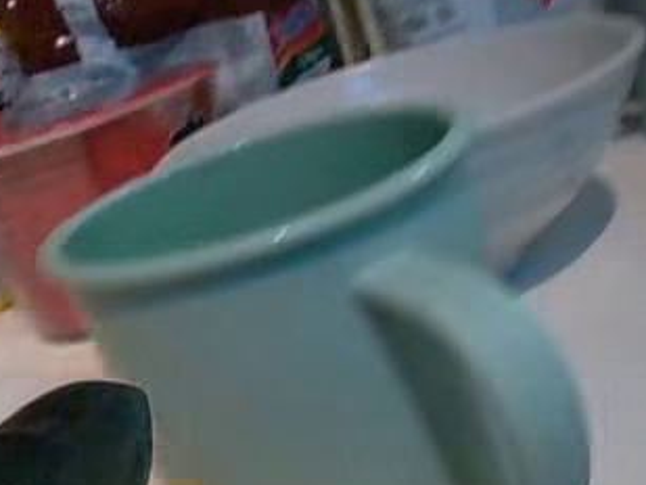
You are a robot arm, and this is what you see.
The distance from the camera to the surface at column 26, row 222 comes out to 32.5 cm.
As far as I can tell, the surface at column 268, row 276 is 12.8 cm from the camera.
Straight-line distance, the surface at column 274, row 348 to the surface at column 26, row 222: 22.1 cm.
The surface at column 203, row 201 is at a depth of 19.5 cm.
